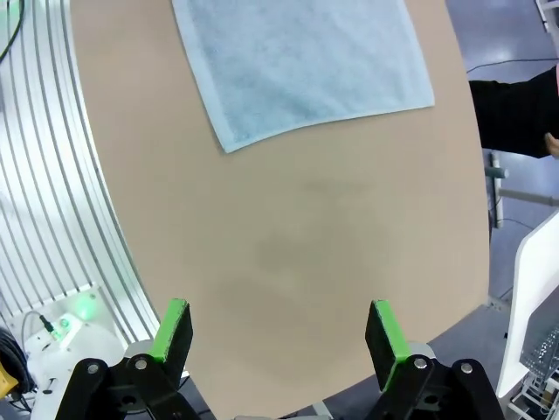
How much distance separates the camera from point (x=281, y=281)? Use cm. ~42.0 cm
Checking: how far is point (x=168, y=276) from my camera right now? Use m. ~0.375 m
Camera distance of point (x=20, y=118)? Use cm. ~38.6 cm
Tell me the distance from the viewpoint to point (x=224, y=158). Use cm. ~37.0 cm
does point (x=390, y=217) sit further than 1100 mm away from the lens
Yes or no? No
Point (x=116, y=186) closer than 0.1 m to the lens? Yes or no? No
